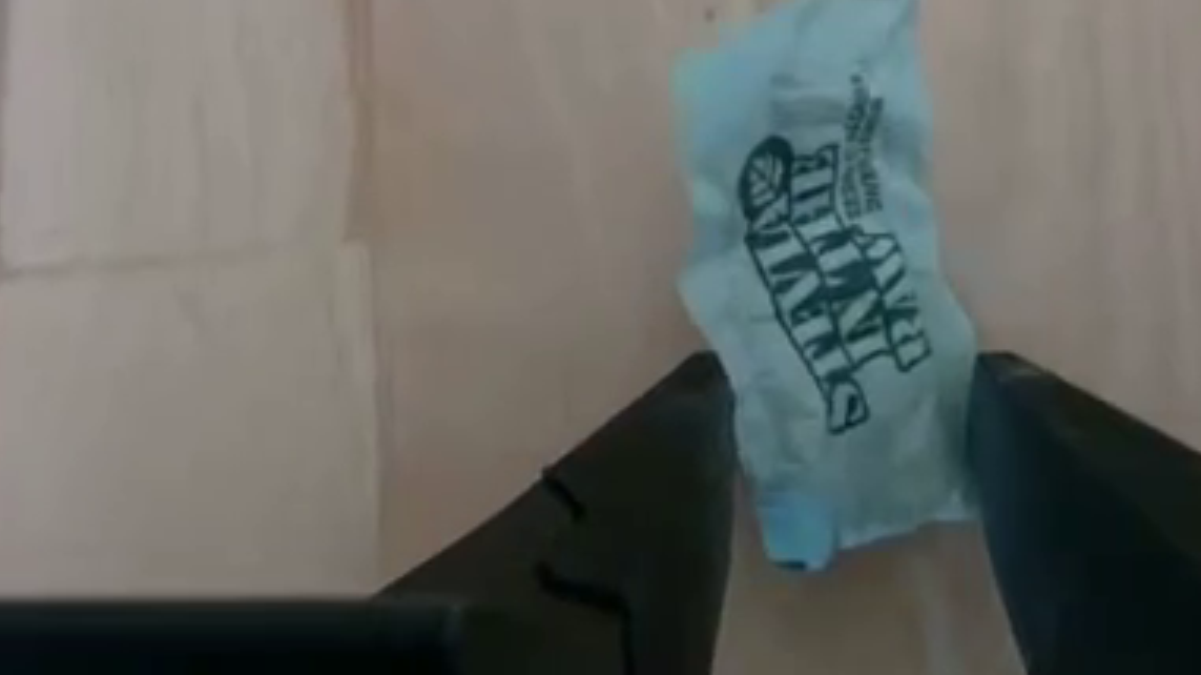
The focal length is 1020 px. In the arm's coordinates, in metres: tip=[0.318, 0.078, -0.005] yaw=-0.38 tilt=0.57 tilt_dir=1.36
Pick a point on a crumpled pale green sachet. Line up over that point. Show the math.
Crumpled pale green sachet: pixel (821, 288)
Where the gripper would land: (849, 390)
Error right in the image ≈ -0.003 m
Error up in the image ≈ 0.010 m
Image right, in the arm's axes = (cos(yaw), sin(yaw)) = (cos(-0.38), sin(-0.38)) = (0.929, -0.371)
Image up, in the arm's axes = (-sin(yaw), cos(yaw)) = (0.371, 0.929)
Move = error right × image right + error up × image up = -0.003 × (0.929, -0.371) + 0.010 × (0.371, 0.929) = (0.001, 0.010) m
New position = tip + move = (0.318, 0.078) + (0.001, 0.010) = (0.319, 0.088) m
Length of the move = √(0.001² + 0.010²) = 0.010 m
Lined up already (within 0.02 m)? 0.010 < 0.02, so yes
